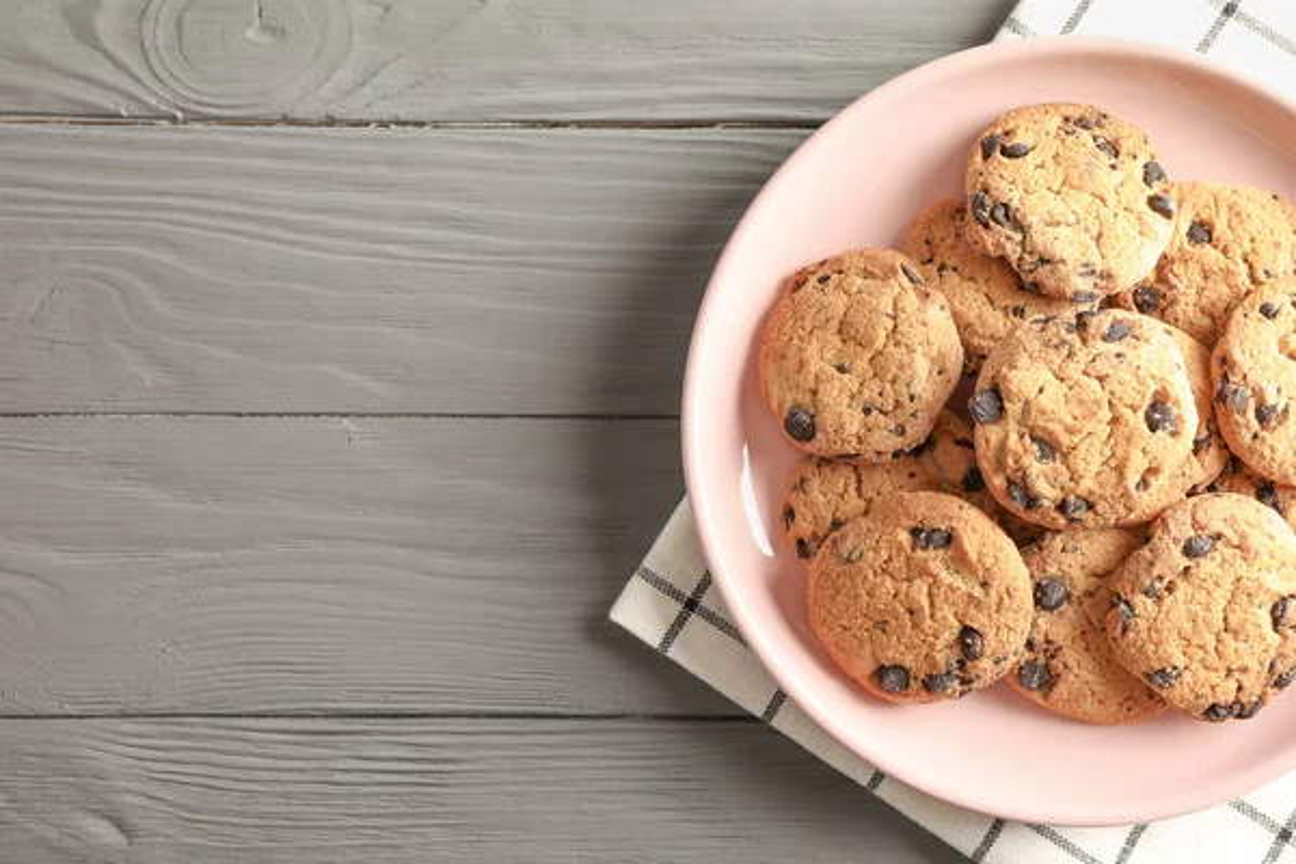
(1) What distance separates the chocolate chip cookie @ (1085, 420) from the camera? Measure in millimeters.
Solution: 565 millimeters
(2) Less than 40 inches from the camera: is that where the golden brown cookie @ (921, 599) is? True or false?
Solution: true
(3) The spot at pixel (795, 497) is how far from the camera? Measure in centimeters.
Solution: 60.0 centimeters
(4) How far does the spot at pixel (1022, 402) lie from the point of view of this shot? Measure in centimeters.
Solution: 56.5 centimeters
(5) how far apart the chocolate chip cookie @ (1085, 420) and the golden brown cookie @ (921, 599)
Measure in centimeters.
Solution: 6.7 centimeters
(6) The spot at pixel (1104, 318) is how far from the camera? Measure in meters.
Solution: 0.569 meters
